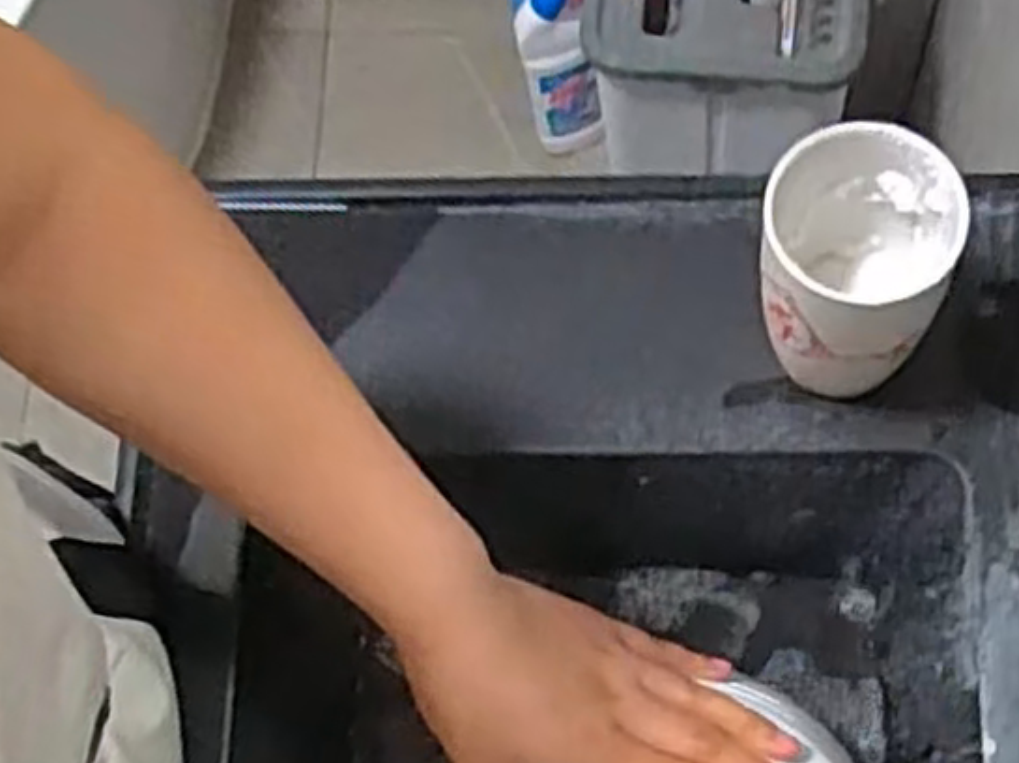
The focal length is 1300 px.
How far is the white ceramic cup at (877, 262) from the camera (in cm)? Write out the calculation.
Endpoints: (858, 122), (858, 400)
Physical span ~ 10.9 cm
Span in the image = 400 - 122 = 278 px
Distance = focal length * physical span / span in the image = 1300 * 10.9 / 278 = 51.0 cm
